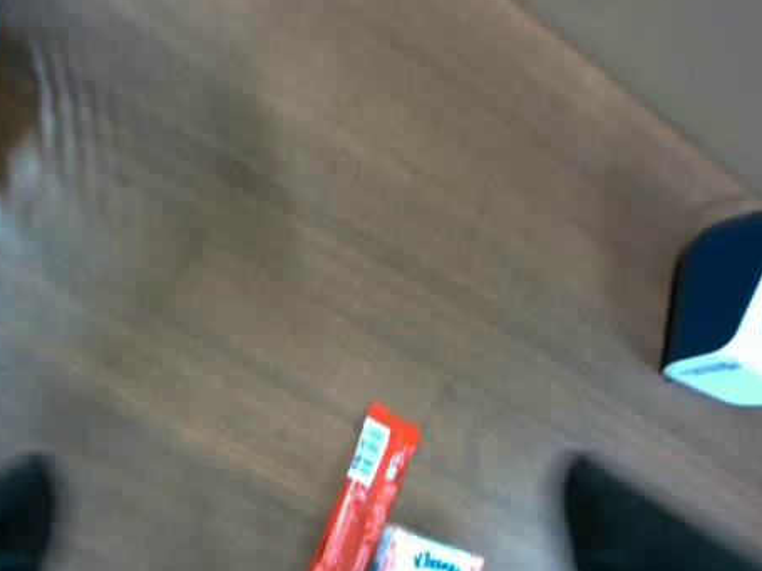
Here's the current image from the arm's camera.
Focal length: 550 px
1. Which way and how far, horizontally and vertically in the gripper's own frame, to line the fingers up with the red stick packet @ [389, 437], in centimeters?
Move the gripper 4.4 centimeters right and 13.7 centimeters down.
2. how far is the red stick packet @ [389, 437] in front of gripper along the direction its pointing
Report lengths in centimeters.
Close to 16.7 centimeters.
